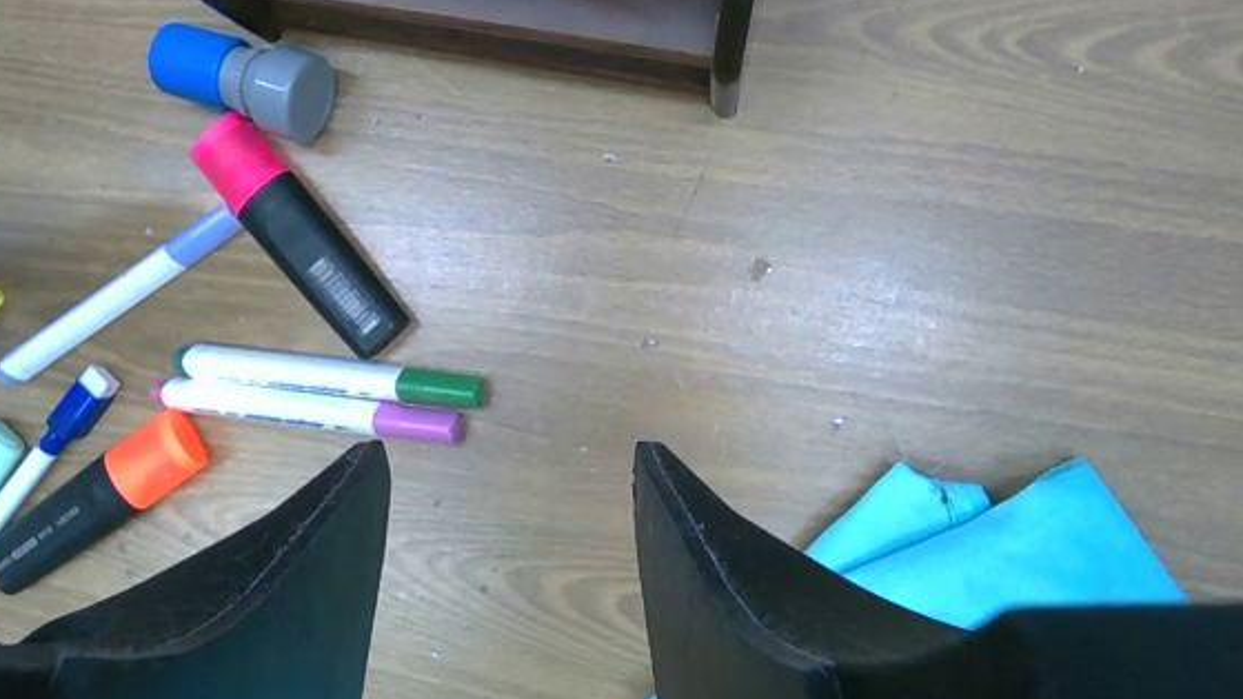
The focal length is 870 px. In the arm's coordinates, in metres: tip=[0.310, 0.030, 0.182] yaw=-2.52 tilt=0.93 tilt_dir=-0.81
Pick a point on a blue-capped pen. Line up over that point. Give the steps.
Blue-capped pen: pixel (89, 393)
Spot straight below the gripper: (616, 423)
Offset right in the picture ≈ -0.205 m
Offset up in the picture ≈ 0.013 m
Picture right, in the arm's axes = (cos(yaw), sin(yaw)) = (cos(-2.52), sin(-2.52)) = (-0.813, -0.582)
Picture up, in the arm's axes = (-sin(yaw), cos(yaw)) = (0.582, -0.813)
Move = offset right × picture right + offset up × picture up = -0.205 × (-0.813, -0.582) + 0.013 × (0.582, -0.813) = (0.174, 0.109) m
New position = tip + move = (0.310, 0.030) + (0.174, 0.109) = (0.484, 0.139) m
Distance to move = √(0.174² + 0.109²) = 0.205 m
Lined up to begin with (within 0.02 m)? 0.205 ≥ 0.02, so no
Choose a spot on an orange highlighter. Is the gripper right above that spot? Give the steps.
Orange highlighter: pixel (140, 471)
Spot straight below the gripper: (616, 423)
Offset right in the picture ≈ -0.181 m
Offset up in the picture ≈ -0.017 m
Picture right, in the arm's axes = (cos(yaw), sin(yaw)) = (cos(-2.52), sin(-2.52)) = (-0.813, -0.582)
Picture up, in the arm's axes = (-sin(yaw), cos(yaw)) = (0.582, -0.813)
Move = offset right × picture right + offset up × picture up = -0.181 × (-0.813, -0.582) + (-0.017) × (0.582, -0.813) = (0.137, 0.119) m
New position = tip + move = (0.310, 0.030) + (0.137, 0.119) = (0.447, 0.149) m
Distance to move = √(0.137² + 0.119²) = 0.181 m
Lined up (within 0.02 m)? 0.181 ≥ 0.02, so no
